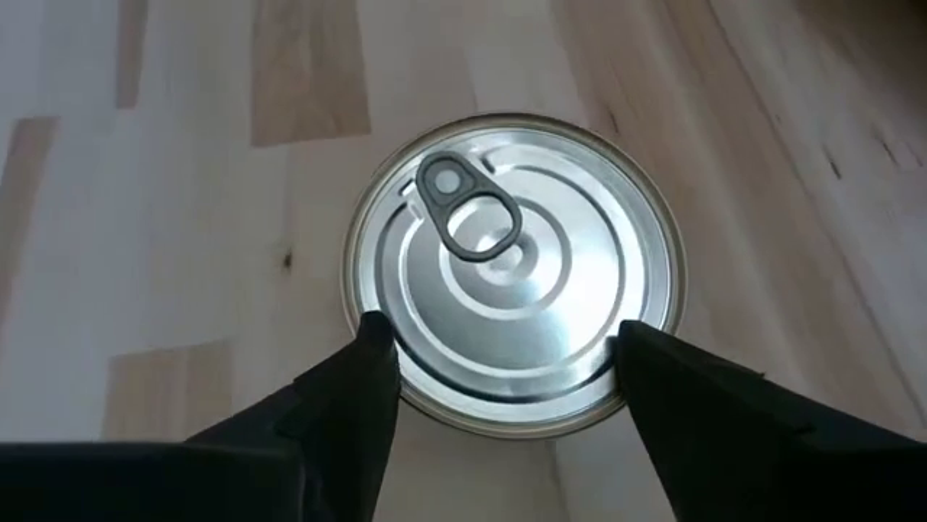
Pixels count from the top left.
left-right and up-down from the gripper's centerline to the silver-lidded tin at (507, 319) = left 3 mm and up 7 mm
